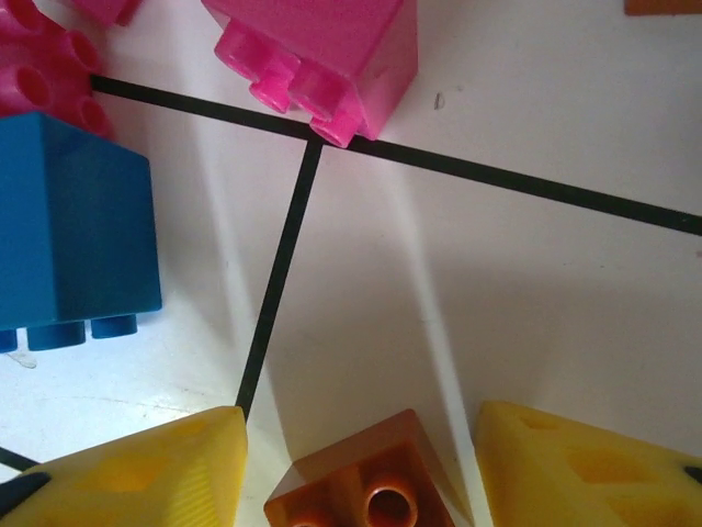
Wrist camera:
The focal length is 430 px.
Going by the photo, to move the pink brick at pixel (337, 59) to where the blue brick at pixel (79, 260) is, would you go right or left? left
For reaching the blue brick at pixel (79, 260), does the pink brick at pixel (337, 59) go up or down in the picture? down
